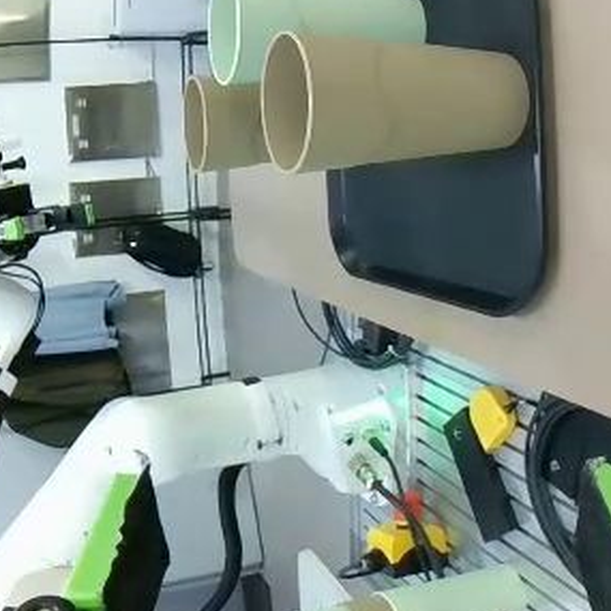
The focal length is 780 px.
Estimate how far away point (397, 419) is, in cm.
99.3
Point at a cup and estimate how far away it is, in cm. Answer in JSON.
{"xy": [251, 7], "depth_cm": 52.2}
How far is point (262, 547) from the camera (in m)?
4.53
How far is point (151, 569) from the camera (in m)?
0.13
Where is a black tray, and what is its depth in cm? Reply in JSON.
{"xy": [451, 228], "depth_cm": 59.7}
